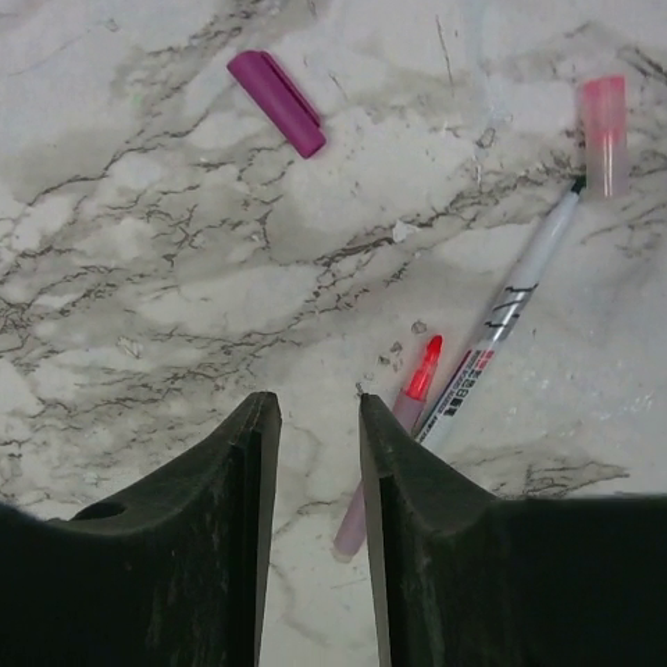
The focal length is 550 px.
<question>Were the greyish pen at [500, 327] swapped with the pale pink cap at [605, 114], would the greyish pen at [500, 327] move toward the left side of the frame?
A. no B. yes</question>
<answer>A</answer>
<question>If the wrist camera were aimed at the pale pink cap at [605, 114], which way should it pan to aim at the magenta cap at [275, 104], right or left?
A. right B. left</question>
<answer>B</answer>
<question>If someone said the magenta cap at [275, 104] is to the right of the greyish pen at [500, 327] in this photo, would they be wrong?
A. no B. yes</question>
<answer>B</answer>
